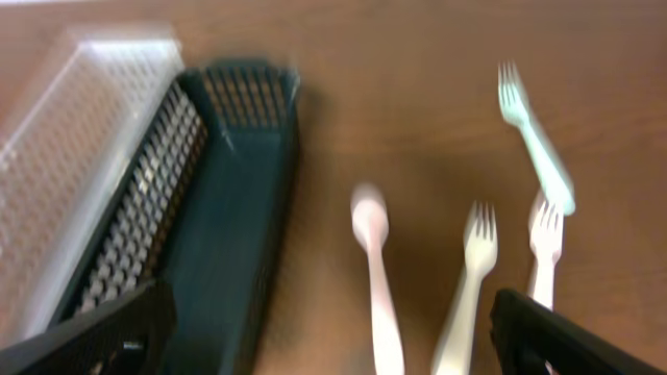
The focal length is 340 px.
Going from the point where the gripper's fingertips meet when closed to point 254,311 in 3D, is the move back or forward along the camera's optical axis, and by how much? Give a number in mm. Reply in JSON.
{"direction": "forward", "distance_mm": 173}

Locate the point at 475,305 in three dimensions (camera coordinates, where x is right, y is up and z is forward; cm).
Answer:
(11.8, -9.7, 27.2)

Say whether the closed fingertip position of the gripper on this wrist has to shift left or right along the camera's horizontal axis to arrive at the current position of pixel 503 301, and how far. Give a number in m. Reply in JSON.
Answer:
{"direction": "right", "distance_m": 0.046}

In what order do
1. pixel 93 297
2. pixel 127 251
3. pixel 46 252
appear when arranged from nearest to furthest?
pixel 93 297, pixel 127 251, pixel 46 252

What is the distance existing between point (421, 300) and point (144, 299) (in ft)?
0.793

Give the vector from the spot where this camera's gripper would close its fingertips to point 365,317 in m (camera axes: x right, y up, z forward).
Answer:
(0.029, -0.073, 0.183)

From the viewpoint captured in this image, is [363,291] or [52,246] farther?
[52,246]

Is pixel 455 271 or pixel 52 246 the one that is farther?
pixel 52 246

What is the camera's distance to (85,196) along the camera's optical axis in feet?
1.207

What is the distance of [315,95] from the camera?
409 millimetres

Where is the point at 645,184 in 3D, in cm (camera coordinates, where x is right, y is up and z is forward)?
(29.0, 0.1, 30.8)

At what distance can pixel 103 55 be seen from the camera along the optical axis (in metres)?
0.361

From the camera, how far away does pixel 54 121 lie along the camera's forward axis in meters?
0.330

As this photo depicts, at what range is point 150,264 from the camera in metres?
0.304

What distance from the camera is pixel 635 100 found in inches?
14.05

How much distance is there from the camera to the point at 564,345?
67mm

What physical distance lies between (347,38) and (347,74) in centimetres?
7.0

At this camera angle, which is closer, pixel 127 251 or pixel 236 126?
pixel 127 251

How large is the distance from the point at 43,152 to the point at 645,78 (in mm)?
639

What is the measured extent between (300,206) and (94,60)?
10.87 inches

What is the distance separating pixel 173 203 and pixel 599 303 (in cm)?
37.7

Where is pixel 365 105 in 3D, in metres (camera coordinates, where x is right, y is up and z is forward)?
(0.040, 0.093, 0.392)

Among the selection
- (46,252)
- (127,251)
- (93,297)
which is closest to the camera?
(93,297)

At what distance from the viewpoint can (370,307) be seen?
0.281 m

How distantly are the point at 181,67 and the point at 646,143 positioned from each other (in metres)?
0.461

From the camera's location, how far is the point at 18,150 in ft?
1.038

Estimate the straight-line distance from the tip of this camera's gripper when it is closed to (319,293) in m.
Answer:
0.205
